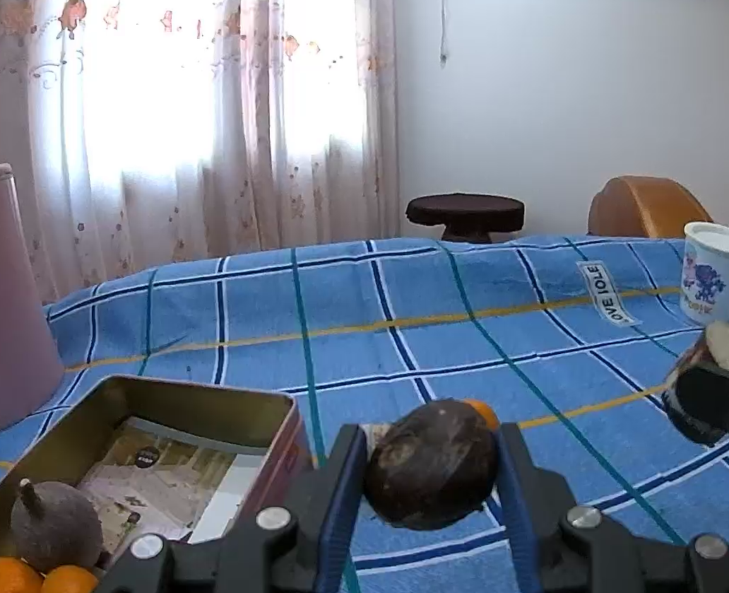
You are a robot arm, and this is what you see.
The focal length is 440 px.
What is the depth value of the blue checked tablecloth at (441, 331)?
37.8 cm.
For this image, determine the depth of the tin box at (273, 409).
23.0 cm.
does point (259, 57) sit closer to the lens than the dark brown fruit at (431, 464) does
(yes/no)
No.
